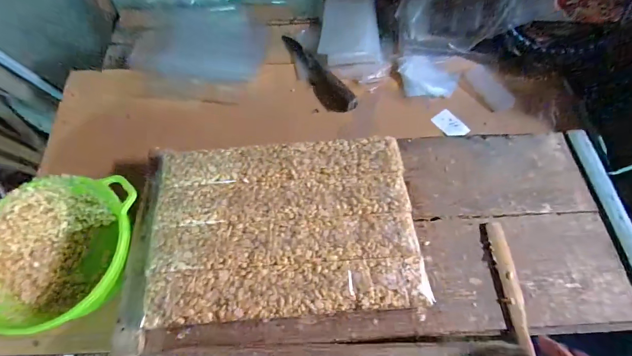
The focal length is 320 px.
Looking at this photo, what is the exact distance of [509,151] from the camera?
1.756ft

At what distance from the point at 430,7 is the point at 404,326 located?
2.012ft

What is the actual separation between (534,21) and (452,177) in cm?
40.0

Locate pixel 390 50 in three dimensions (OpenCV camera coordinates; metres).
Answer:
(0.168, -0.287, 0.712)

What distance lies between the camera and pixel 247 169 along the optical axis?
48.8 centimetres

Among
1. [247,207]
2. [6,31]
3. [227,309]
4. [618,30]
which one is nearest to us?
[227,309]

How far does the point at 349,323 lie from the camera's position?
0.423 m

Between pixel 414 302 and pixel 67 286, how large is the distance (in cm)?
51.2

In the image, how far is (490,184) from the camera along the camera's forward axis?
514 millimetres

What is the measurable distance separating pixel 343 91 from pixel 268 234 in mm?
328

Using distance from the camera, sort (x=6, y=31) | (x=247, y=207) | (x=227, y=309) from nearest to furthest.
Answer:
(x=227, y=309)
(x=247, y=207)
(x=6, y=31)

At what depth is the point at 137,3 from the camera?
735mm

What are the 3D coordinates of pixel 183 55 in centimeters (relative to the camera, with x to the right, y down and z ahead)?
(-28.6, -26.5, 68.4)

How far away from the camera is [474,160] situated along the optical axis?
1.728 feet

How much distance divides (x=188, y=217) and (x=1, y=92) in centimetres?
97.1

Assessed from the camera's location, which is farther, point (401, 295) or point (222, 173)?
point (222, 173)

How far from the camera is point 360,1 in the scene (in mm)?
728

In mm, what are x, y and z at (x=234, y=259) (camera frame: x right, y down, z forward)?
(-110, 110, 428)

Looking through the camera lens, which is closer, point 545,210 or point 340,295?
point 340,295

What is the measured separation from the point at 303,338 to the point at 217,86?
513 millimetres

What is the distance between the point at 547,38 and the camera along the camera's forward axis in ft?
2.091

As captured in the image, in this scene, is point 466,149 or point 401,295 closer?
point 401,295

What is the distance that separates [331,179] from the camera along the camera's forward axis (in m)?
0.481
